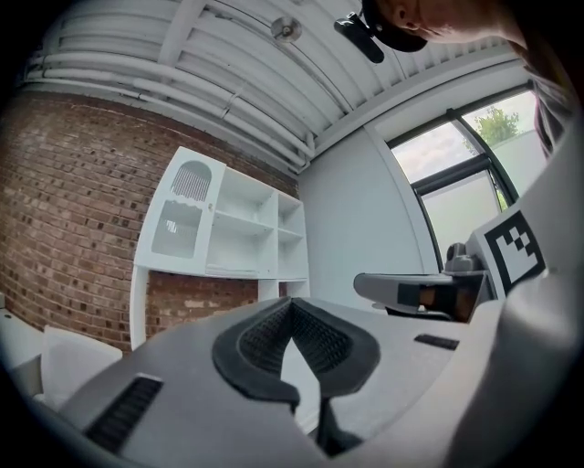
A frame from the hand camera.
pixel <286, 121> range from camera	136.7 cm
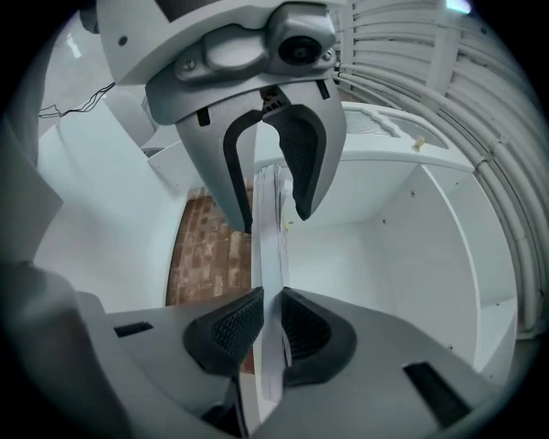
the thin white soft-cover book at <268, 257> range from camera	10.9 cm
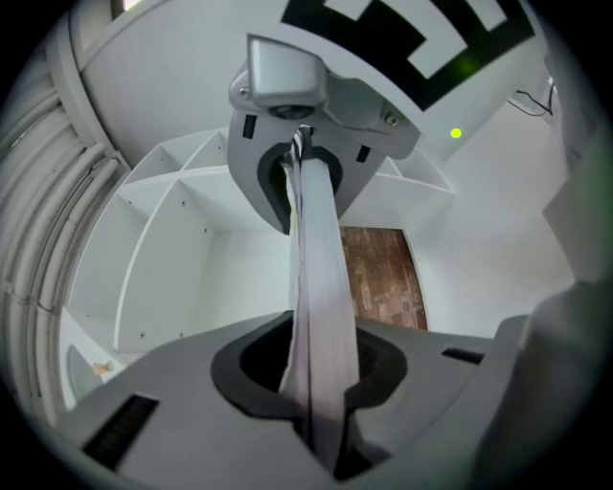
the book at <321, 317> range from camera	6.5 cm
